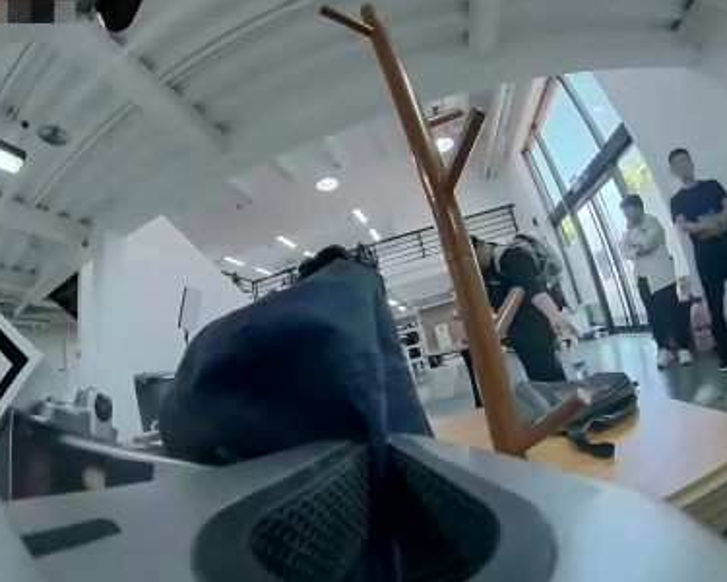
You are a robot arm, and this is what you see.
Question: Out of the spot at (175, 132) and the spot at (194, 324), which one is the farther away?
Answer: That's the spot at (194, 324).

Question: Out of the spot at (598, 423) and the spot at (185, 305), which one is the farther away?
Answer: That's the spot at (185, 305).

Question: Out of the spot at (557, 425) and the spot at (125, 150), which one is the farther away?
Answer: That's the spot at (125, 150).

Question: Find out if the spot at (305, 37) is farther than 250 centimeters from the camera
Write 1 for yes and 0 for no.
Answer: 0

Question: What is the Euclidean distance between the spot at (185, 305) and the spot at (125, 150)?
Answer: I get 148 centimeters.

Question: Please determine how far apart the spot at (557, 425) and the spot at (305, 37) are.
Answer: 205 centimeters or so.

